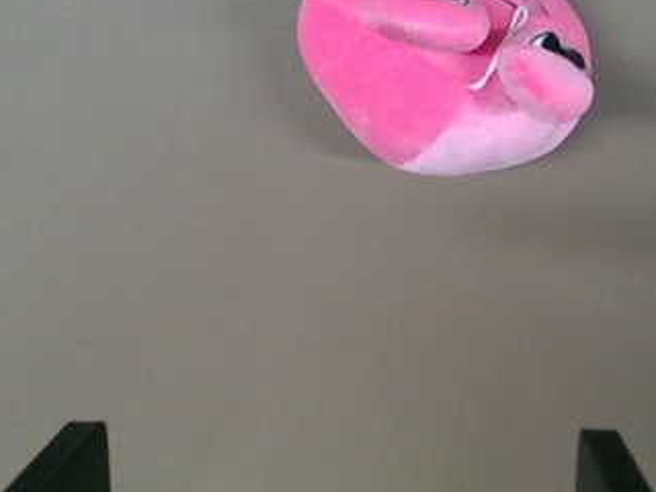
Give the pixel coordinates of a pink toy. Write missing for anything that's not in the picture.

(429, 58)

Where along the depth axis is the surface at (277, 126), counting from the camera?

roughly 57.5 cm

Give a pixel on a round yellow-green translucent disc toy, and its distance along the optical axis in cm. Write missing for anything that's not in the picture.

missing

